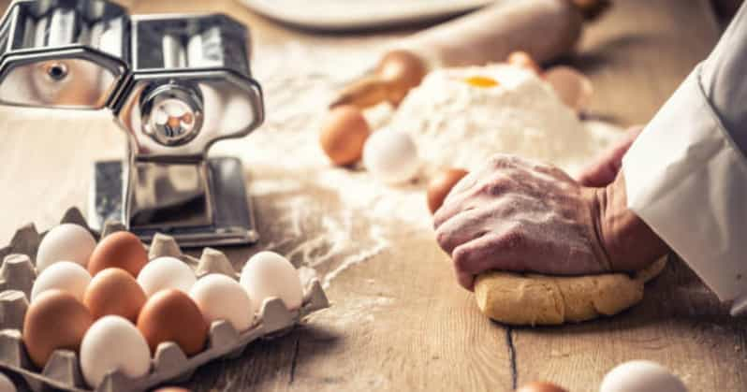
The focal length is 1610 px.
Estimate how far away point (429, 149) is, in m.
1.480
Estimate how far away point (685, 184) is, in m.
1.127
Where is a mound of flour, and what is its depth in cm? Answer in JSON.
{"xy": [494, 120], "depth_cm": 146.9}
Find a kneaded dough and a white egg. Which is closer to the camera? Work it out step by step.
Kneaded dough: pixel (559, 296), depth ≈ 117.2 cm
White egg: pixel (113, 350), depth ≈ 104.7 cm
Compare the depths: 104.7 < 117.2
Closer: white egg
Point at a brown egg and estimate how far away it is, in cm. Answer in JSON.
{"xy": [54, 325], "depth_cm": 106.1}
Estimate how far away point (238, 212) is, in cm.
135.2
